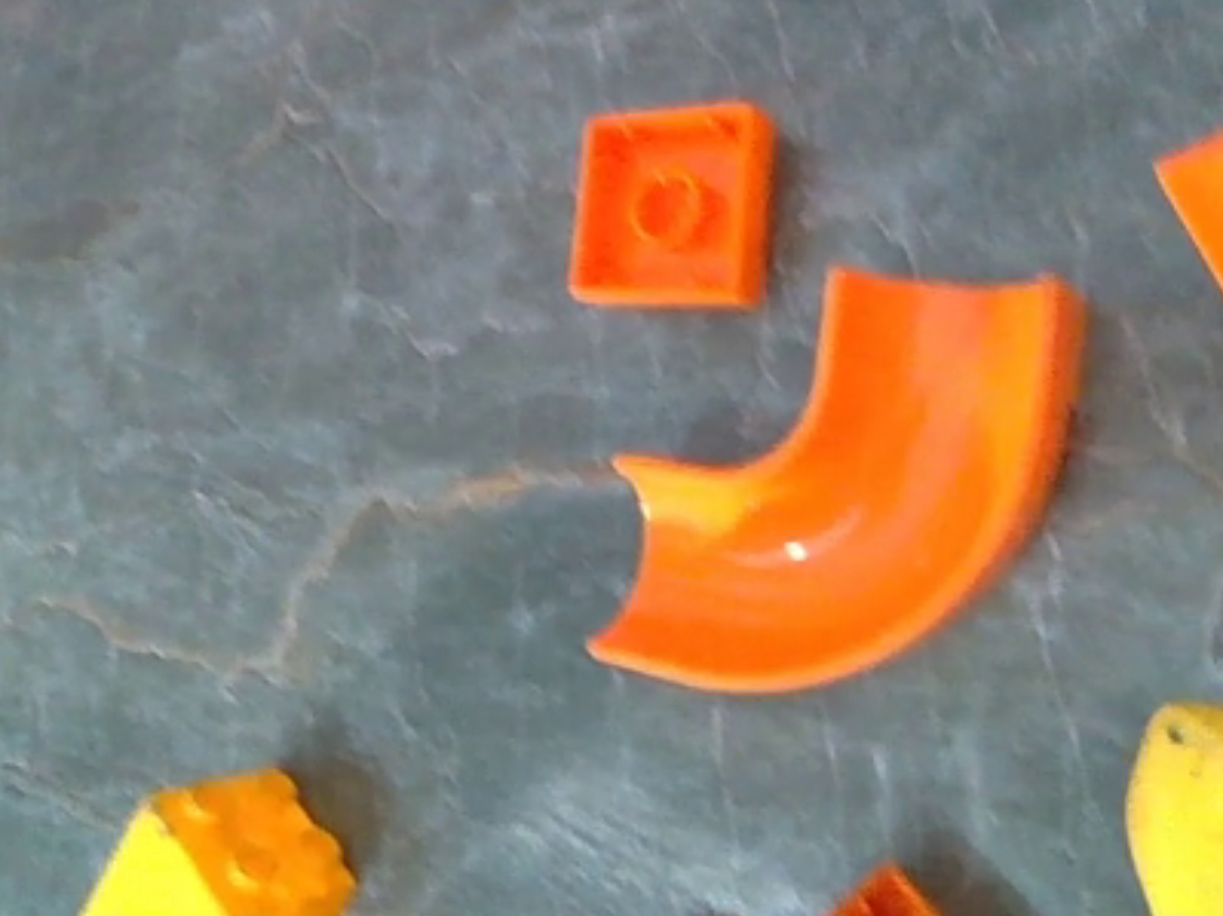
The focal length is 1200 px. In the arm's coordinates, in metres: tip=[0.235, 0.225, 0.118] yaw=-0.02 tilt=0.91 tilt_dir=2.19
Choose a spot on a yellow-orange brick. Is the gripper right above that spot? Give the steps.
Yellow-orange brick: pixel (216, 905)
Where the gripper would land: (959, 686)
Offset right in the image ≈ -0.121 m
Offset up in the image ≈ -0.040 m
Image right, in the arm's axes = (cos(yaw), sin(yaw)) = (cos(-0.02), sin(-0.02)) = (1.000, -0.020)
Image up, in the arm's axes = (-sin(yaw), cos(yaw)) = (0.020, 1.000)
Move = offset right × image right + offset up × image up = -0.121 × (1.000, -0.020) + (-0.040) × (0.020, 1.000) = (-0.122, -0.038) m
Target = tip + move = (0.235, 0.225) + (-0.122, -0.038) = (0.113, 0.187) m
Distance to move = √((-0.122)² + (-0.038)²) = 0.128 m
Lined up (within 0.02 m)? 0.128 ≥ 0.02, so no
